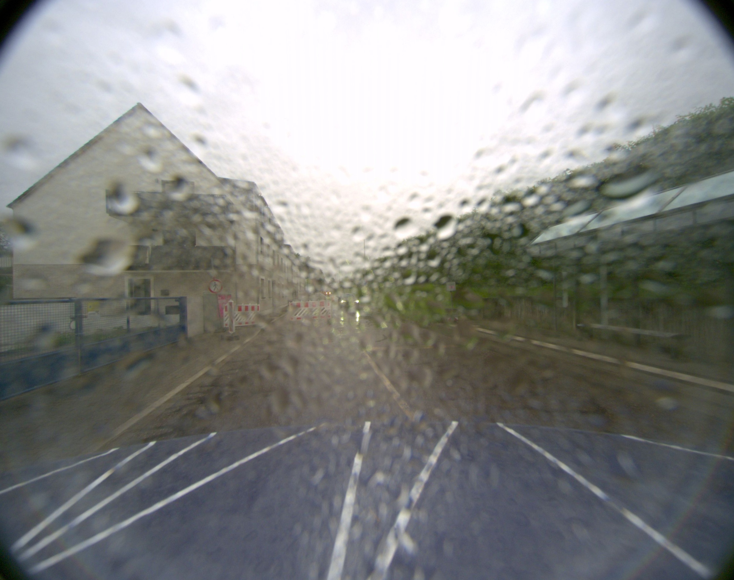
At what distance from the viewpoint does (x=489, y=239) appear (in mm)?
13033

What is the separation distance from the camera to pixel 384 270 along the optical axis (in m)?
34.1

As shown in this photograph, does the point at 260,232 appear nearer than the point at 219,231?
No

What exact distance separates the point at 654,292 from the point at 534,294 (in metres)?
3.28

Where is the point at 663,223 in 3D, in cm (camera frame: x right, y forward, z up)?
(473, 413, 111)

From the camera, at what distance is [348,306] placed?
2416cm

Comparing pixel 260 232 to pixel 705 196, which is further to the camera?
pixel 260 232

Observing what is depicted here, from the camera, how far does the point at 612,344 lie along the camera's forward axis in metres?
6.56

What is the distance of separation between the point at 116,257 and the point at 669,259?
21904mm

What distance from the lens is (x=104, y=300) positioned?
14.5 metres

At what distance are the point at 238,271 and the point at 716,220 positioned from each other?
17.7 metres

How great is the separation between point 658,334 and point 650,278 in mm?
2418

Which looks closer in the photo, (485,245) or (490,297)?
(490,297)

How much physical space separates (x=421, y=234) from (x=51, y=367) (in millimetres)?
21190

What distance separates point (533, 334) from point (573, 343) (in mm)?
1459

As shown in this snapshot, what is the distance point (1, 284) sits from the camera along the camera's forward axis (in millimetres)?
27601

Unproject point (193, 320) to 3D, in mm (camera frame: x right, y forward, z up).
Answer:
(-6593, 9727, -1023)

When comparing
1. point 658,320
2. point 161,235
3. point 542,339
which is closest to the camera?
point 658,320

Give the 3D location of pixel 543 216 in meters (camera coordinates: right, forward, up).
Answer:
(6.89, 10.13, 2.99)

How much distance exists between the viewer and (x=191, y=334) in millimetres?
9516

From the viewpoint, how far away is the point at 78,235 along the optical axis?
14281 mm

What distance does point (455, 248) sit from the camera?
16.0m

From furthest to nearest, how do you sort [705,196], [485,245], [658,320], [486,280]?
1. [486,280]
2. [485,245]
3. [658,320]
4. [705,196]
